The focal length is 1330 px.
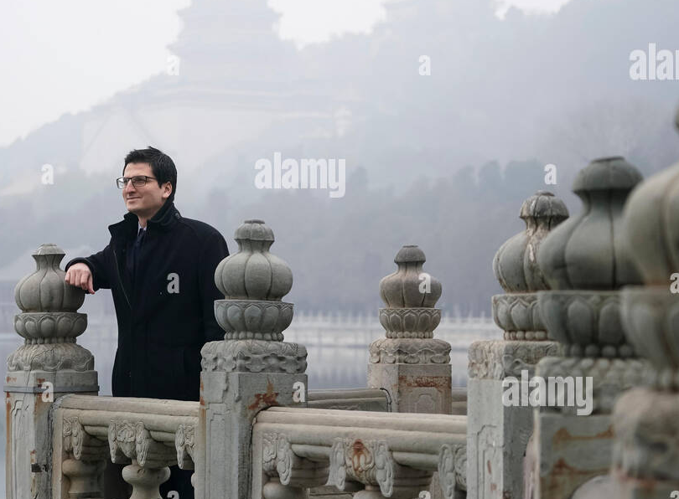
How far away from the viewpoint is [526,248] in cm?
420

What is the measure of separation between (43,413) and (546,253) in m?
4.33

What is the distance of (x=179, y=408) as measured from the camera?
612cm

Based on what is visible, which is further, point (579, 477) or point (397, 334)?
point (397, 334)

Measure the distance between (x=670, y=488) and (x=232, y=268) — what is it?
3578mm

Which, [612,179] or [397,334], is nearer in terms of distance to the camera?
[612,179]

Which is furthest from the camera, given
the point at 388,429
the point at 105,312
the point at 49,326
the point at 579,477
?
the point at 105,312

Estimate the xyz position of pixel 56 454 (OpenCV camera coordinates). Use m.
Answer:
(-1.49, 1.08, 6.98)

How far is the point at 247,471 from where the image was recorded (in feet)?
18.8

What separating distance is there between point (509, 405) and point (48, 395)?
373cm

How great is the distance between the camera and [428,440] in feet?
15.5

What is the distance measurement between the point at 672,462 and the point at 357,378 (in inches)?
1362

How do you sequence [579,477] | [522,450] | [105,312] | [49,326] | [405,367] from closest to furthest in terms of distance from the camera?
1. [579,477]
2. [522,450]
3. [49,326]
4. [405,367]
5. [105,312]

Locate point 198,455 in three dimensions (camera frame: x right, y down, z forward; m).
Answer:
(-0.63, 0.92, 5.90)

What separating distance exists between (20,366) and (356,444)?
259 centimetres

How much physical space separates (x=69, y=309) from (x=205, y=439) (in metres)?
1.55

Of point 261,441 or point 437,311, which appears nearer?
point 261,441

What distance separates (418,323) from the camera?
9.31 meters

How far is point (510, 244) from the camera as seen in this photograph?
426cm

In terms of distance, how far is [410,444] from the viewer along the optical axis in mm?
4843

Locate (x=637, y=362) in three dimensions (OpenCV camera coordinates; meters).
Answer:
(0.71, 0.27, 3.18)

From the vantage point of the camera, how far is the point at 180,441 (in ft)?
19.9

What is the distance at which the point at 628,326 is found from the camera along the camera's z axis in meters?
2.37
